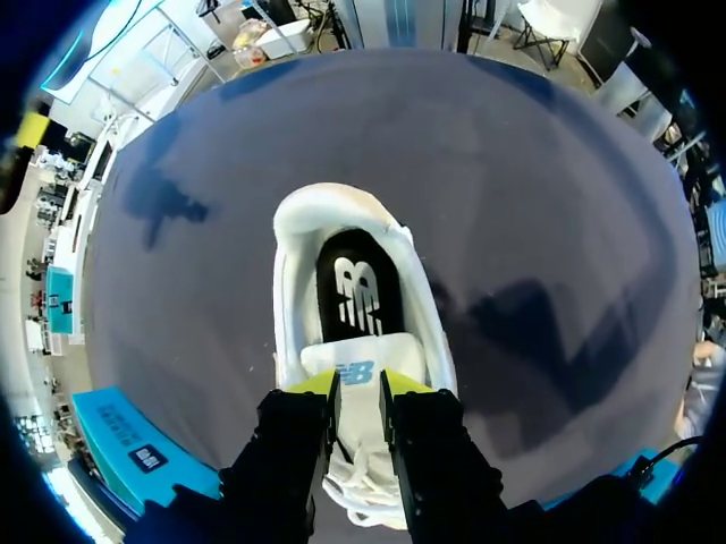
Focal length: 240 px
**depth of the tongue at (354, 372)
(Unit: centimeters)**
11.5 centimeters

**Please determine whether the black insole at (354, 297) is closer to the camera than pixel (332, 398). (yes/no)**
no

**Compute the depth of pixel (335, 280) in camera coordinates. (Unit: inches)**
4.9 inches

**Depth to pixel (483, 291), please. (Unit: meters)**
0.187 meters

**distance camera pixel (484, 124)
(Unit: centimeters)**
20.1 centimeters

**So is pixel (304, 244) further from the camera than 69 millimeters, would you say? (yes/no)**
yes

